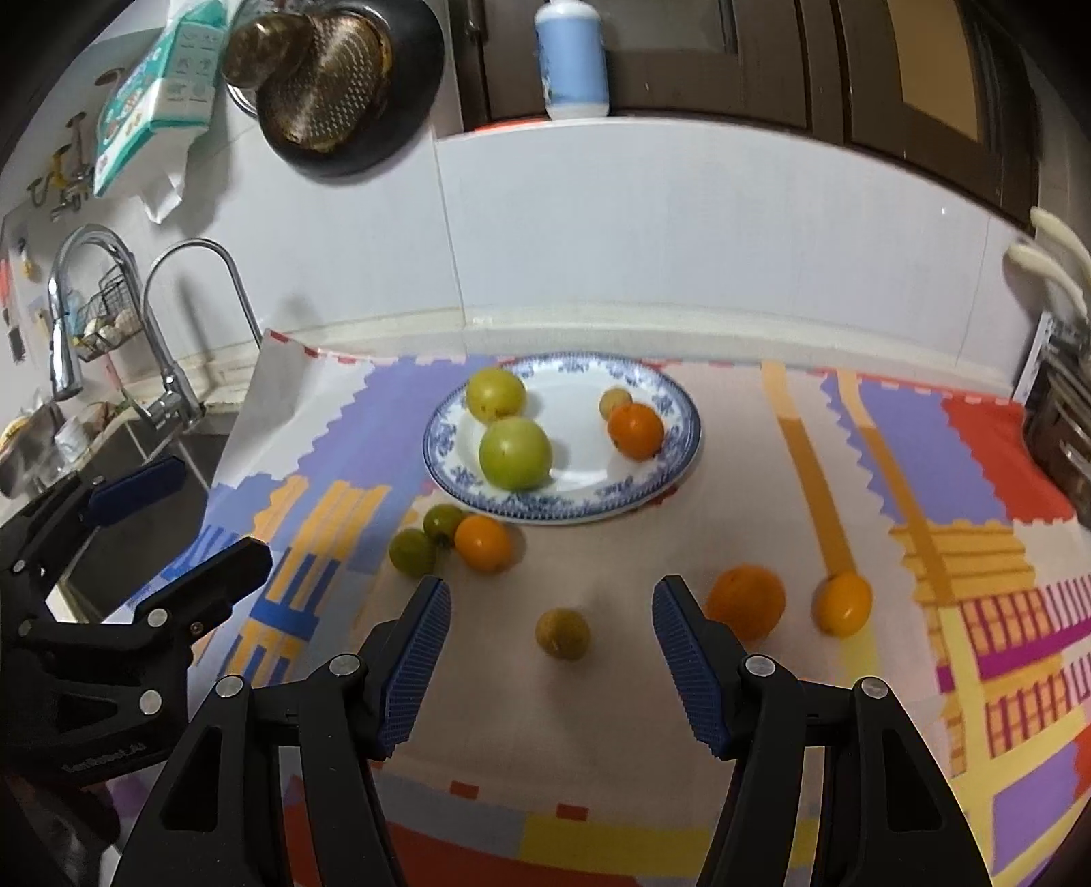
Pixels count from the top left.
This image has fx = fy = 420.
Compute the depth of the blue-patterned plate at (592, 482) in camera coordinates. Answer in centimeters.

~28.7 cm.

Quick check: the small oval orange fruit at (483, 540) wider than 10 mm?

Yes.

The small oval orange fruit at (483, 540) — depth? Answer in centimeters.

~23.1 cm.

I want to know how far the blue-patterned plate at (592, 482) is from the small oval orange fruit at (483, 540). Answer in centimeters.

~9.2 cm.

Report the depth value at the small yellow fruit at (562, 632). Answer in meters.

~0.187 m.

